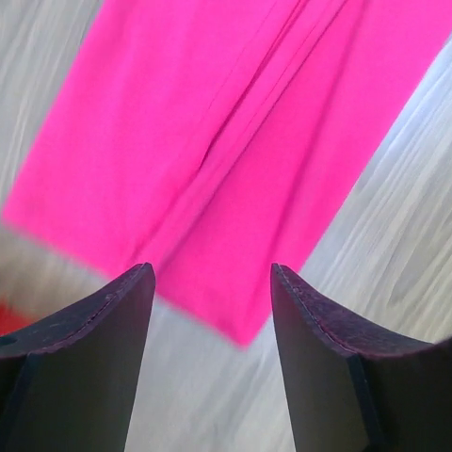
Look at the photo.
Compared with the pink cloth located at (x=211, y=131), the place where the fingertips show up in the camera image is lower.
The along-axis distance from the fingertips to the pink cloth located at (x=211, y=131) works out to 13.2 cm.
